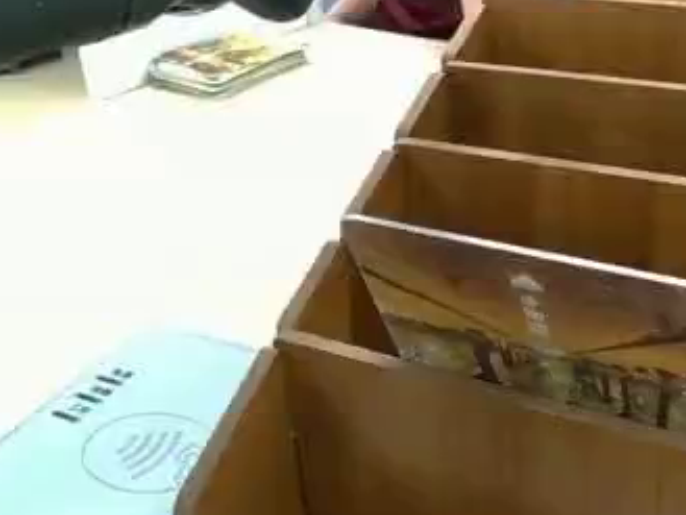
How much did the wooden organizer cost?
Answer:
Can't tell from the photo.
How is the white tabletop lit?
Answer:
It is very brightly lit, so much of it looks washed out.
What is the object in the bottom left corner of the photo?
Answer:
It is a pale blue device with a contactless-style wave symbol on it.
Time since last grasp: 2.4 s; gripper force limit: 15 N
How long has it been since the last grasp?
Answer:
2.4 s
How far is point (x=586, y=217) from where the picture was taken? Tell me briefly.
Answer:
Roughly 168 mm.
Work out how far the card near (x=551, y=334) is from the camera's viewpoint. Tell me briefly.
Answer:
125 mm.
